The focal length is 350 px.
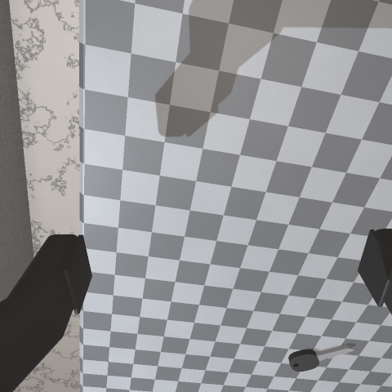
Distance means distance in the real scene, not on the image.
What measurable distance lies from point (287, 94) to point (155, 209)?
0.076 metres

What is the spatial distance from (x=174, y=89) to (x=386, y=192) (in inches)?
4.19

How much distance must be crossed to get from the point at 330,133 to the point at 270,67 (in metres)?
0.038

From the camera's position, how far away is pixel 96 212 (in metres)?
0.165

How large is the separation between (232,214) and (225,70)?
6.6cm

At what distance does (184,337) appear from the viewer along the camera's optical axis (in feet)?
0.712

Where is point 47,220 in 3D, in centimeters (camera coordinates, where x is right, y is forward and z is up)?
(-46.5, 112.1, -7.8)

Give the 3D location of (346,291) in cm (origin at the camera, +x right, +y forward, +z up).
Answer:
(8.5, 19.5, -5.4)

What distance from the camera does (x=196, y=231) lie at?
0.563 ft

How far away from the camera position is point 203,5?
118 mm

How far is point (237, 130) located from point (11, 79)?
34.78 inches

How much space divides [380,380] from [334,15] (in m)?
0.245

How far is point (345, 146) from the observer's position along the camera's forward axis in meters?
0.147

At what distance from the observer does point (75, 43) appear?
83.5 centimetres

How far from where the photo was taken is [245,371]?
23.9cm

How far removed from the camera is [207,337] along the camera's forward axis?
0.217 meters

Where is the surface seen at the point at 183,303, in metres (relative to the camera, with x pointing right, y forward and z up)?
(-0.007, 0.200, -0.061)

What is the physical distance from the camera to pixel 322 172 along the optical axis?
0.153m
